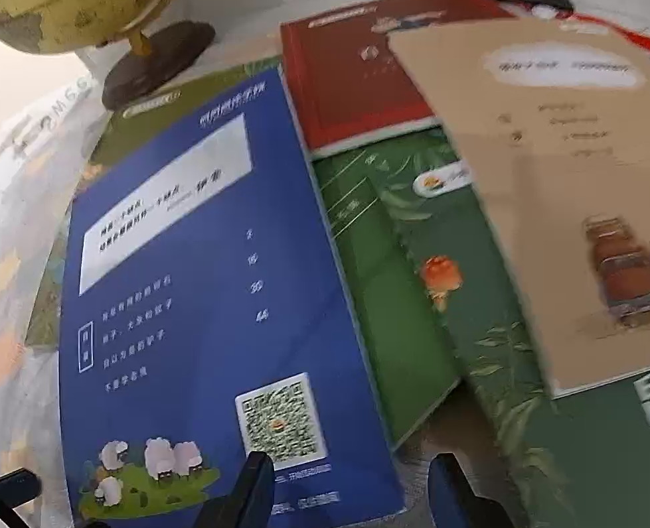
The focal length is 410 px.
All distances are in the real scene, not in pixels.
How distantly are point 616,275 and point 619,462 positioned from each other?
2.42 inches

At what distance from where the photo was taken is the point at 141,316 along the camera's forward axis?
17.1 cm

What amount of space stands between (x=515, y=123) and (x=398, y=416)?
0.430 feet

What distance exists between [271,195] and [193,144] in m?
0.073

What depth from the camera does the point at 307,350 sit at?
136 millimetres

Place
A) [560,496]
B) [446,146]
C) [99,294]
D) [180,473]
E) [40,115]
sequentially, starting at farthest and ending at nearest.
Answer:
1. [40,115]
2. [99,294]
3. [446,146]
4. [180,473]
5. [560,496]

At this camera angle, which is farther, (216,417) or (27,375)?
(27,375)

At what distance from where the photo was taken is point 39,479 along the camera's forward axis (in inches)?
6.27

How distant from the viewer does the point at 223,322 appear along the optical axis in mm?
153

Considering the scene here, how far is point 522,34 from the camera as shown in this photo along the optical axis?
0.652ft

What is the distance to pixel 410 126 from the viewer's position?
0.174 m

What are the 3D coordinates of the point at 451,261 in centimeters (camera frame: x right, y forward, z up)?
(4.3, 13.7, 0.2)

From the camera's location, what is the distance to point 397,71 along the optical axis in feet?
0.673

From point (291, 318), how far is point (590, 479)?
0.113 meters

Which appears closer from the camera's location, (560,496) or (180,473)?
(560,496)

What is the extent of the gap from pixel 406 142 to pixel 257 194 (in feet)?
0.223

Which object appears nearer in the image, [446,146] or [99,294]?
[446,146]

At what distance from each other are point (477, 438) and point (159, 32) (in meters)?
0.481

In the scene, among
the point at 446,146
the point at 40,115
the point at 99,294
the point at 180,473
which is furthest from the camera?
the point at 40,115

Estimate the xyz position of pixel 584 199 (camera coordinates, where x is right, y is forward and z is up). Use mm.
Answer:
(95, 130, 29)

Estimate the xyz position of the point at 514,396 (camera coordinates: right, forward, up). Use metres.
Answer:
(0.057, 0.107, -0.038)

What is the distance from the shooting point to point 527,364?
0.111 meters

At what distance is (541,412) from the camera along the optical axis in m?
0.103
